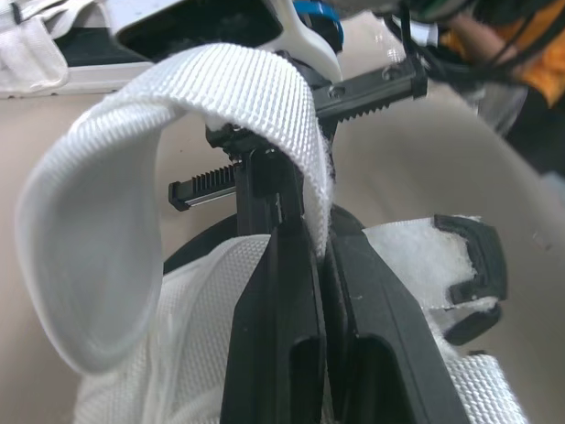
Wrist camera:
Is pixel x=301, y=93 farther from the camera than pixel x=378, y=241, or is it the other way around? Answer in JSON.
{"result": "pixel x=378, y=241"}
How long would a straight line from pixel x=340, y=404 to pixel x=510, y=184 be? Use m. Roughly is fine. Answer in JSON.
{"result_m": 0.20}
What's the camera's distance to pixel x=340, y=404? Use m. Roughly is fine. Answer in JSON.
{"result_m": 0.06}
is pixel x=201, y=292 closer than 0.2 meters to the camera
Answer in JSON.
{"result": true}
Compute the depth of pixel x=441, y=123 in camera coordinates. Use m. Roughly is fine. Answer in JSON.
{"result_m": 0.26}
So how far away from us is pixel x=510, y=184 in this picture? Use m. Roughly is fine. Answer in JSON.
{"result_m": 0.21}
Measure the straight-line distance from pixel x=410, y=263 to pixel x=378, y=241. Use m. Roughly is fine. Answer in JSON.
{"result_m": 0.01}
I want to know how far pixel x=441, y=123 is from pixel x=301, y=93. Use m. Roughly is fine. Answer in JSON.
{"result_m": 0.22}
